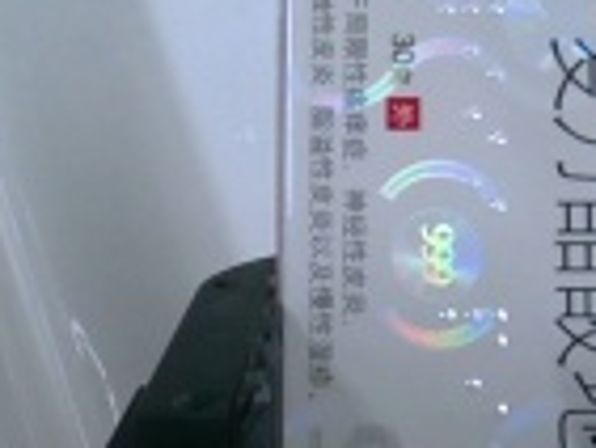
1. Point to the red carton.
I can't answer that: there isn't a red carton in the photo.
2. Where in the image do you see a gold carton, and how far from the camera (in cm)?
I'd need a view that shows the gold carton, and this one doesn't.
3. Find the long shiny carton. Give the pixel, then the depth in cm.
(479, 281), 8.4cm
